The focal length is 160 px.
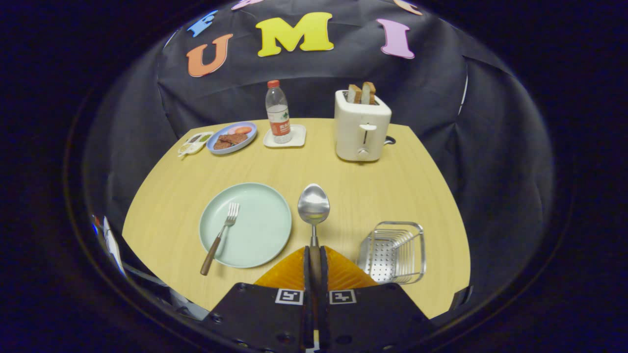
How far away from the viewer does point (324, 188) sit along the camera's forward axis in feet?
1.181

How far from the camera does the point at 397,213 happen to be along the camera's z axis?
0.300 metres

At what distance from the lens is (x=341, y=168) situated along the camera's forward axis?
40.8 centimetres

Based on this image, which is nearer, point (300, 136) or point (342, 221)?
point (342, 221)

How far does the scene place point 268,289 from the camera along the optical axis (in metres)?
0.061

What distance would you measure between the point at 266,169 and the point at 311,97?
1.607ft

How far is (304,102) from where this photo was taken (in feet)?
2.203

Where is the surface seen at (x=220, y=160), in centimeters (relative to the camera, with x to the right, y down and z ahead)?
(-32.7, -7.5, 45.0)

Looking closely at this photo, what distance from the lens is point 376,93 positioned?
1.999 ft

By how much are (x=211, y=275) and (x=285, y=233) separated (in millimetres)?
193

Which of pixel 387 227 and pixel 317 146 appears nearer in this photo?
pixel 387 227

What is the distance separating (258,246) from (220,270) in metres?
0.106

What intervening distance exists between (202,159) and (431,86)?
1.093 m

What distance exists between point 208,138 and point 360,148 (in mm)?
594

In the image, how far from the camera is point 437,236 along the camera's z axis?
0.801 feet

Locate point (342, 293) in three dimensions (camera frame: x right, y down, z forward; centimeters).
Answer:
(1.2, 6.8, 6.0)

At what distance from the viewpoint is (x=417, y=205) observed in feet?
1.021

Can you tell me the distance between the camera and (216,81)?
526mm

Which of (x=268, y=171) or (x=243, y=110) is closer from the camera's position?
(x=268, y=171)

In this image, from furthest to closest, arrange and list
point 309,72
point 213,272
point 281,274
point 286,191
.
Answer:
point 309,72
point 286,191
point 213,272
point 281,274

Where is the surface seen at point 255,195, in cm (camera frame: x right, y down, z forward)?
(-14.2, 4.2, 33.3)

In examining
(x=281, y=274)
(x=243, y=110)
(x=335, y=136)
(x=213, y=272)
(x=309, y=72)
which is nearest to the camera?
(x=281, y=274)

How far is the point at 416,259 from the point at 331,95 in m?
0.758
